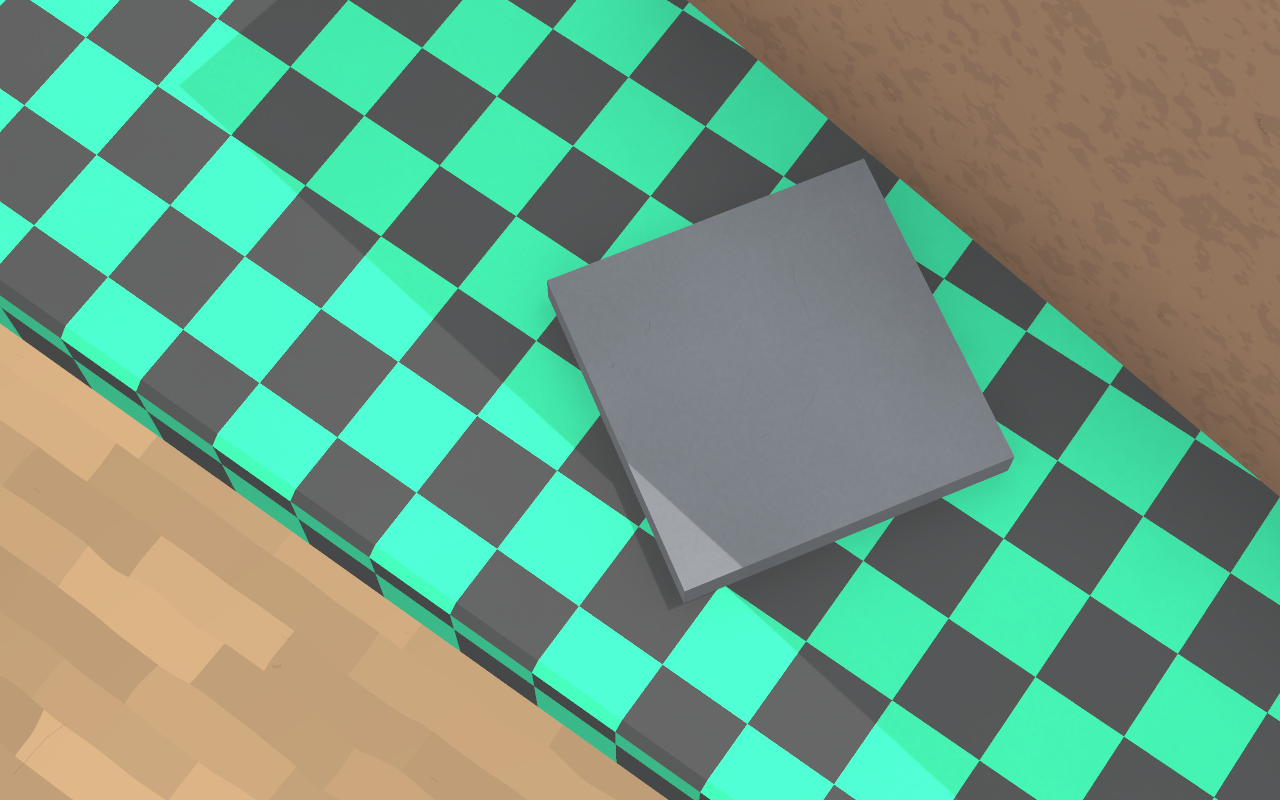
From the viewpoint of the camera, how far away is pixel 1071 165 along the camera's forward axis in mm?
375

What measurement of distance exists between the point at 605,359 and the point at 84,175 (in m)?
0.104

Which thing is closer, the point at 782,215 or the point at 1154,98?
the point at 1154,98

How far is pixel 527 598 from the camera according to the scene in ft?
1.309

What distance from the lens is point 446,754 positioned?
1.178 meters

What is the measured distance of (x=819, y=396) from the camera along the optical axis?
404 mm

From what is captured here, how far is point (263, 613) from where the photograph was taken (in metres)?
1.204

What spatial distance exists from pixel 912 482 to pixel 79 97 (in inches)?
6.72

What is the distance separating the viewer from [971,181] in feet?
1.332

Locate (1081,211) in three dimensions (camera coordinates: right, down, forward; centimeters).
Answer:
(7.3, -3.1, 38.4)

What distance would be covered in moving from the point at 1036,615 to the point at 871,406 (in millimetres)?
46

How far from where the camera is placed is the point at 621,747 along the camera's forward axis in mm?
401

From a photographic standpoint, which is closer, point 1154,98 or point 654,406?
point 1154,98

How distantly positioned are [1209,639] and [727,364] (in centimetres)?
9.5

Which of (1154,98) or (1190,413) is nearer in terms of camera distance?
(1154,98)

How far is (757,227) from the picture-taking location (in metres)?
0.415

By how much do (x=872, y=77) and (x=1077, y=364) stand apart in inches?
2.49

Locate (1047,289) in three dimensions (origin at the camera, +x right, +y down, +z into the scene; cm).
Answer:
(7.3, -2.0, 41.5)

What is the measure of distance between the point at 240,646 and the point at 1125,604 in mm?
855

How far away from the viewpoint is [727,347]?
40.7 cm

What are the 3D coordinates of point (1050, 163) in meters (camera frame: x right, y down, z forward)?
(0.067, -0.039, 0.380)
